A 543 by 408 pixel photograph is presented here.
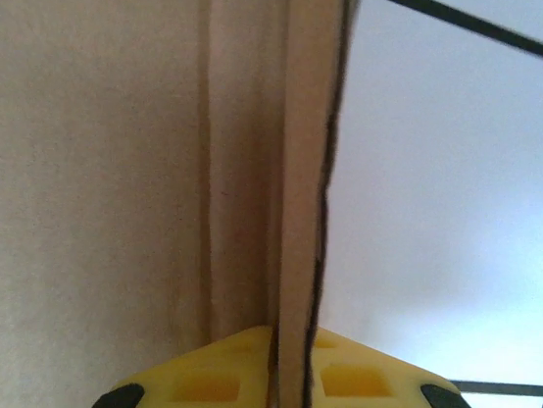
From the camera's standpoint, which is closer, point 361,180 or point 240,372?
point 240,372

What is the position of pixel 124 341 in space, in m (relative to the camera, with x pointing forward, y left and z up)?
(0.089, 0.034, -0.032)

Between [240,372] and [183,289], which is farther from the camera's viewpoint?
[183,289]

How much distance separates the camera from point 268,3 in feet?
0.276

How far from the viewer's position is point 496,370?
0.120 meters

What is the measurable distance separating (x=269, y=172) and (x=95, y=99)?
0.040m

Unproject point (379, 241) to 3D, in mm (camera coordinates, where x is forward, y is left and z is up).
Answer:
(103, -29, -10)

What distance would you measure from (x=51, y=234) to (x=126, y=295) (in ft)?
0.068

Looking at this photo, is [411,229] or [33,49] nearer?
[33,49]

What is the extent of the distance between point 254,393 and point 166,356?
1.51 inches

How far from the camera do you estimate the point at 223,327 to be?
3.71 inches

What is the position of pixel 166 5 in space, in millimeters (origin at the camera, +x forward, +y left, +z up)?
(79, 22, 41)

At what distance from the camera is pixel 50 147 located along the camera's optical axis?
0.259ft

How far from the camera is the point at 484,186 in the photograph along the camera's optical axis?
10.8cm

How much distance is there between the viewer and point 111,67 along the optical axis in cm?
7.9

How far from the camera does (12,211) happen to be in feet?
0.259

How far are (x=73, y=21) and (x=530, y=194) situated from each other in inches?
4.95

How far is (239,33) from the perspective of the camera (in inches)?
3.31

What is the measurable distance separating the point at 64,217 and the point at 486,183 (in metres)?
0.108

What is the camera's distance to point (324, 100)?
8.9cm

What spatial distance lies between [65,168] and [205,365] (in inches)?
1.93
